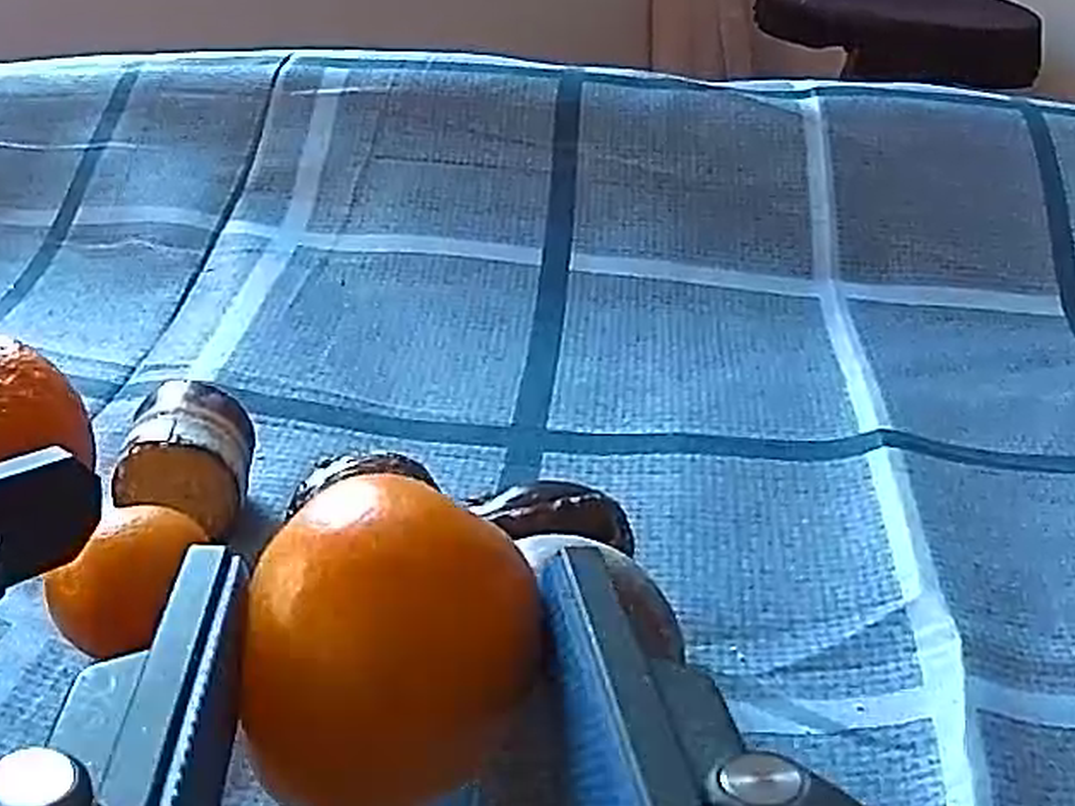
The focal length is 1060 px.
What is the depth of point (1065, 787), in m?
0.165
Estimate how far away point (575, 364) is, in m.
0.336
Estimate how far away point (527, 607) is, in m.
0.107
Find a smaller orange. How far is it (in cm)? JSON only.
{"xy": [110, 595], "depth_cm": 21.2}
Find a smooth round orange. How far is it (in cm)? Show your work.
Location: (395, 619)
Opposite edges: (252, 580), (501, 735)
Span in the image = sqrt((501 - 252)**2 + (735 - 580)**2) = 293 px
Physical span ~ 3.1 cm
Depth = focal length * physical span / span in the image = 1060 * 3.1 / 293 = 11.2 cm
